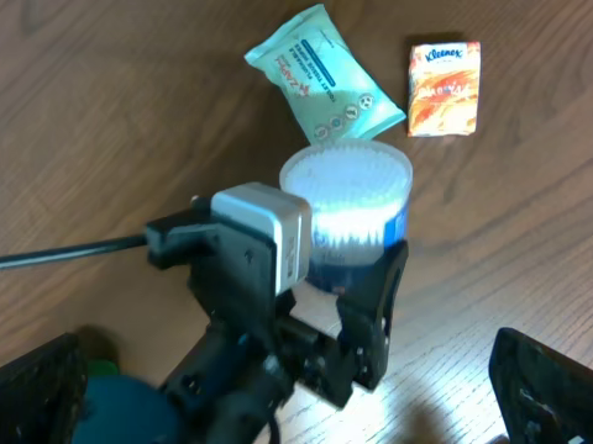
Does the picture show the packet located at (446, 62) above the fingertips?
yes
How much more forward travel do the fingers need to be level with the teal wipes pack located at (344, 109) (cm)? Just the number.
28.5
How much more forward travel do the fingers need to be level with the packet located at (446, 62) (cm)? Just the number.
27.8
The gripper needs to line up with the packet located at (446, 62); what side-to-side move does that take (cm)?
right 13.2
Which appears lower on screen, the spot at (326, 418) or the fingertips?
the spot at (326, 418)
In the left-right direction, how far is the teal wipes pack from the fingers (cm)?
right 5.2
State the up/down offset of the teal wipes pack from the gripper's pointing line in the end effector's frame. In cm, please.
up 1.5
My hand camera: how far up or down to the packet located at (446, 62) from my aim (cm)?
up 5.4
